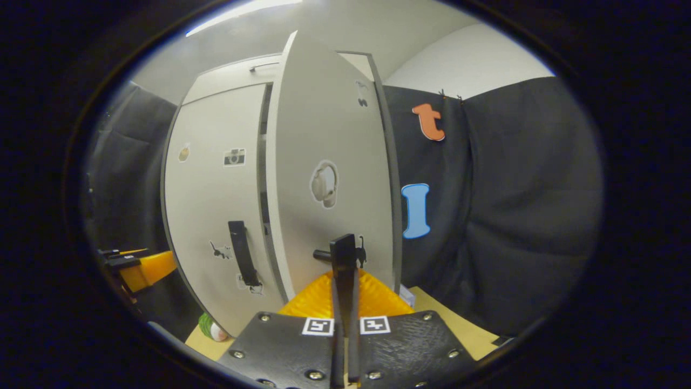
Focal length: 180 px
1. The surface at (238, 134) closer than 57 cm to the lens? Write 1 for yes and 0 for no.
1
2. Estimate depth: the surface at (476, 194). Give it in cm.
approx. 83.9 cm
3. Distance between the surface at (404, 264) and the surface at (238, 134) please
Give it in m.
approx. 0.979 m
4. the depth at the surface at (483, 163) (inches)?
approx. 30.7 in
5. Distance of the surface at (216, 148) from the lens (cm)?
approx. 25.2 cm
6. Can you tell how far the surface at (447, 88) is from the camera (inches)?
approx. 38.4 in
